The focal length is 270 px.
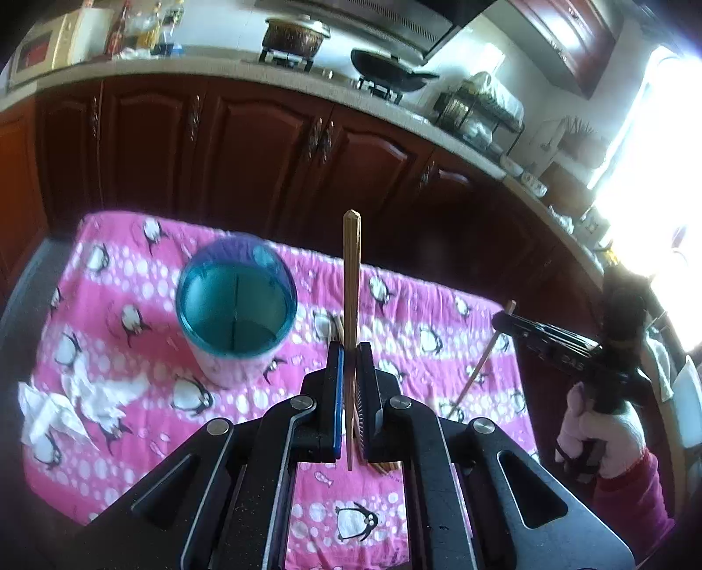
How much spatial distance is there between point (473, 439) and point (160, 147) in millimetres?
1000

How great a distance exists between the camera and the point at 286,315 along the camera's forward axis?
26.0 cm

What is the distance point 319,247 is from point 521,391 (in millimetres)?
919

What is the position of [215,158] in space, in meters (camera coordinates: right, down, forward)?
(-0.432, -0.421, 0.739)

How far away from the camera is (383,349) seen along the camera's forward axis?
16.65 inches

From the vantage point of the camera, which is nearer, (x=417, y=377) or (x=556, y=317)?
(x=417, y=377)

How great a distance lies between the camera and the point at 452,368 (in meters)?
0.451

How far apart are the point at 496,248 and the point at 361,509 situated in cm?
108.6

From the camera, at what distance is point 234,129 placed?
0.683 meters

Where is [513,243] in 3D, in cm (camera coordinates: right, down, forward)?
(67.6, -17.8, 94.1)

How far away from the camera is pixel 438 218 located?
3.680 ft

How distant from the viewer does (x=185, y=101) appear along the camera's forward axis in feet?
1.832

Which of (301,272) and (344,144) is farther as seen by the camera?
(344,144)

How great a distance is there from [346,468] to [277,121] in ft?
2.862

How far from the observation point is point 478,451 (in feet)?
0.183

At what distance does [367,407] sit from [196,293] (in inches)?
9.16

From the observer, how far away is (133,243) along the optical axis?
1.013 ft

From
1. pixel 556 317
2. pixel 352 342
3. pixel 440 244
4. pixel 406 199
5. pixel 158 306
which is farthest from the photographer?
pixel 440 244

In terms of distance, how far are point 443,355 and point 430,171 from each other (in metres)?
0.758

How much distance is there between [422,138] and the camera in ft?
2.715

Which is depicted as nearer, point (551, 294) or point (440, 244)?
point (551, 294)

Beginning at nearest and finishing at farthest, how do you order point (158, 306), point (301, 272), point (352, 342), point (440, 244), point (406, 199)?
1. point (352, 342)
2. point (158, 306)
3. point (301, 272)
4. point (406, 199)
5. point (440, 244)

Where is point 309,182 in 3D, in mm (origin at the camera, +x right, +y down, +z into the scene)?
(-133, -365, 891)
